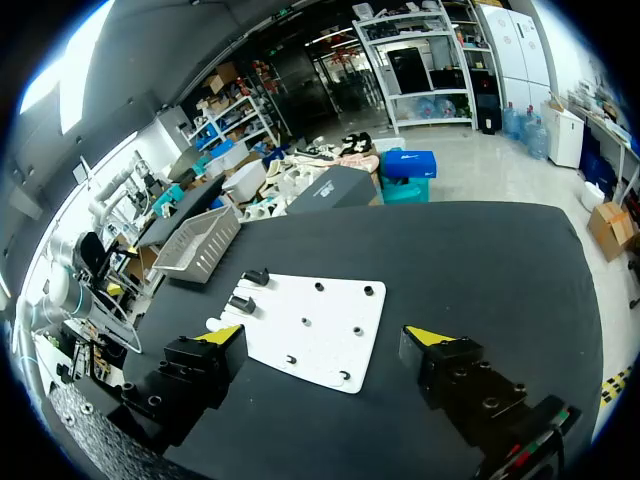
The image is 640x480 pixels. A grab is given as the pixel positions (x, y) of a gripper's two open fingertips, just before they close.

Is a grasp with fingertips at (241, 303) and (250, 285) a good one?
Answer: No

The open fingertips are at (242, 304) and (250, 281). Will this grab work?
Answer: No

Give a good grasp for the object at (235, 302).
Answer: [[237, 321], [252, 292]]

